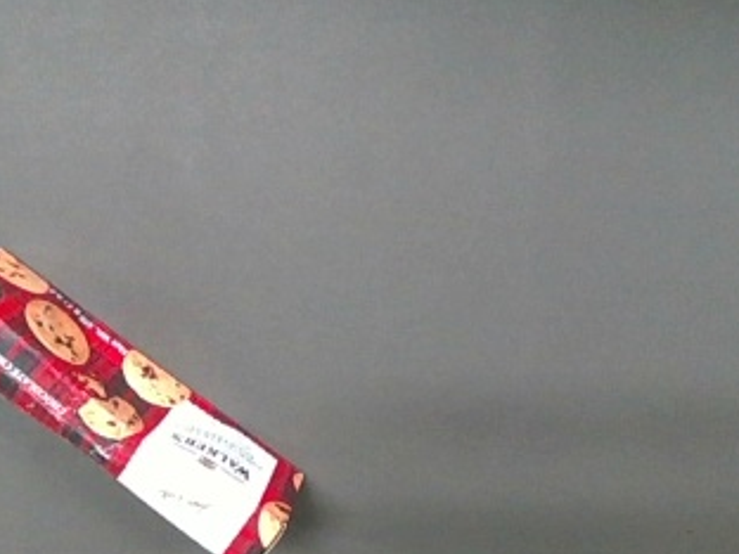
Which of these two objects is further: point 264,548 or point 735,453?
point 735,453

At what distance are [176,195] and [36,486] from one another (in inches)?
7.82

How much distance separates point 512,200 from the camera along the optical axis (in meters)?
0.549

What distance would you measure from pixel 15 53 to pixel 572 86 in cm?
31.6

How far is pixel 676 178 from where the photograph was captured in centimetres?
55.3

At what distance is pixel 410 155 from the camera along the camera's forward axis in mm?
542

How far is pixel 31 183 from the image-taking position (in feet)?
1.734

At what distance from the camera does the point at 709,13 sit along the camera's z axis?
54.5 centimetres

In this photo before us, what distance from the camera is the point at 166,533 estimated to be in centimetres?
55.6

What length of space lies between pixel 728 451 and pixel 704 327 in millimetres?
81

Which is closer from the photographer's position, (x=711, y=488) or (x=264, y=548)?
(x=264, y=548)

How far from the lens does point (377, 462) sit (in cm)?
56.0

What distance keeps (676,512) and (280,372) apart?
264 mm

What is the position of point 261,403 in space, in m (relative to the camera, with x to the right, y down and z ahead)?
(-0.066, 0.078, 0.552)

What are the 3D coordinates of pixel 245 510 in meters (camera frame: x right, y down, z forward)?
(-0.068, 0.127, 0.487)

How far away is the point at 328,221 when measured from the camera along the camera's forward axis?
1.781 feet

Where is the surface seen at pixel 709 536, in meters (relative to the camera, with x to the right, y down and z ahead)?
(0.216, 0.166, 0.580)

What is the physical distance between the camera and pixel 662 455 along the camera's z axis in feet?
1.875

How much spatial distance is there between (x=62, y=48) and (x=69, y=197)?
83 mm

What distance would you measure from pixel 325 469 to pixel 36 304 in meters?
0.197
